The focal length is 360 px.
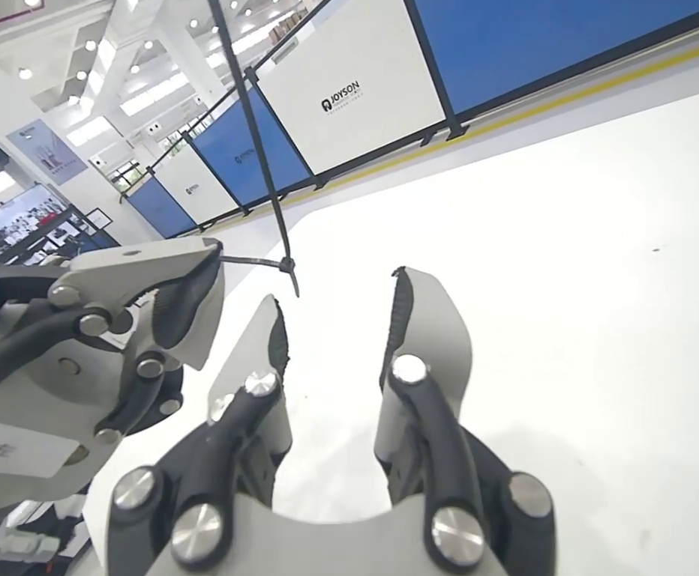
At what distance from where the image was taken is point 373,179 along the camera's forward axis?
2.519m

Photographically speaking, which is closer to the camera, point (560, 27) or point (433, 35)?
point (560, 27)

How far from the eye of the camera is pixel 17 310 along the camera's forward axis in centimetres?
10.8

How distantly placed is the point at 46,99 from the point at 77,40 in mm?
932

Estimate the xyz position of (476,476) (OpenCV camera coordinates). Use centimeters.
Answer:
(2.5, 3.7, 6.6)

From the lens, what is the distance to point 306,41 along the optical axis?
2437mm

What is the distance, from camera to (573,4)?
1.701 meters

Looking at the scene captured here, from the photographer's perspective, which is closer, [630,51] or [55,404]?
[55,404]

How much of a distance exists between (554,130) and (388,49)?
3.887ft

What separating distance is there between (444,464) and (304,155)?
3.295m

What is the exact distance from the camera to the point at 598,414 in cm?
17.6

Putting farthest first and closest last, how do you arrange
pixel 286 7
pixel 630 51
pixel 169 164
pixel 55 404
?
pixel 286 7 > pixel 169 164 > pixel 630 51 > pixel 55 404

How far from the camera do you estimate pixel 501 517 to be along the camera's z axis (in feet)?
0.208

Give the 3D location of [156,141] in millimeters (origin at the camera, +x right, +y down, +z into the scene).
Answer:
(-3036, -2322, 5356)

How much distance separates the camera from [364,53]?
2.308 meters

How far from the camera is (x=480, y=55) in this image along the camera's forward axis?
2.017m

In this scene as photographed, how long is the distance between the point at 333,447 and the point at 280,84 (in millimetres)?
3088
